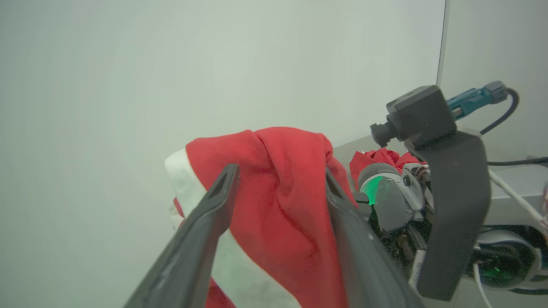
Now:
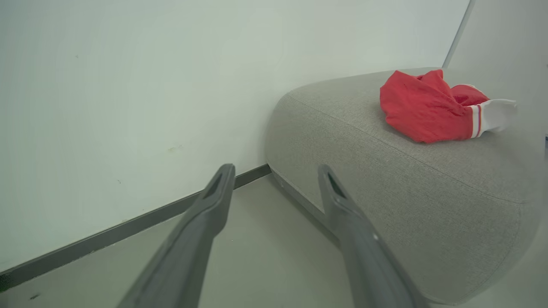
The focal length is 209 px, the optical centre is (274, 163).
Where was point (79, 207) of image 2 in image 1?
[135, 278]
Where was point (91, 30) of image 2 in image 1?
[159, 160]
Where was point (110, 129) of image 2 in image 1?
[163, 218]
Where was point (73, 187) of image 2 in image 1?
[134, 262]
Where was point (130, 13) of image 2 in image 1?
[181, 147]
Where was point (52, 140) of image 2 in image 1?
[126, 229]
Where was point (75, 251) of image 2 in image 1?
out of view
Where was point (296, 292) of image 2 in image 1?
out of view
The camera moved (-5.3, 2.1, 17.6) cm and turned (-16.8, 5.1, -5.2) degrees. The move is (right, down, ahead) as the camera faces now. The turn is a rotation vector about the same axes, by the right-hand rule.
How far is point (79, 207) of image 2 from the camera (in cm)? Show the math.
Match in image 1: (135, 278)
Lens distortion: too large to triangulate
Depth ≈ 43.2 cm
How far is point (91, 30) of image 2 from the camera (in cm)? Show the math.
Match in image 1: (159, 160)
Lens distortion: too large to triangulate
Depth ≈ 30.9 cm
